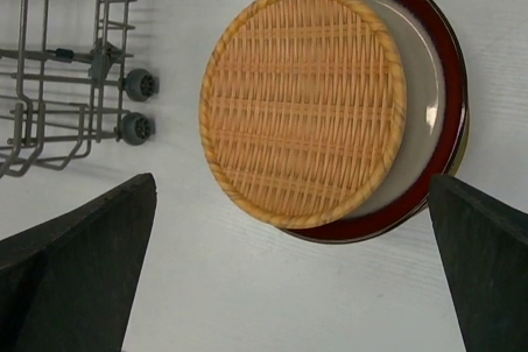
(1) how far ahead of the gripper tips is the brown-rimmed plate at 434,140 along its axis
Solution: 103 mm
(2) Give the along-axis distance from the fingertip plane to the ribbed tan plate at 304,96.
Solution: 150 mm
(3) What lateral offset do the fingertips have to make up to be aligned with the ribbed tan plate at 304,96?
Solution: 10 mm to the right
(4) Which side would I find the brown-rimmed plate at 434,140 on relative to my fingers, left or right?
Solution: right
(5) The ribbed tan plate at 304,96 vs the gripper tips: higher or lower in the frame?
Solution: higher
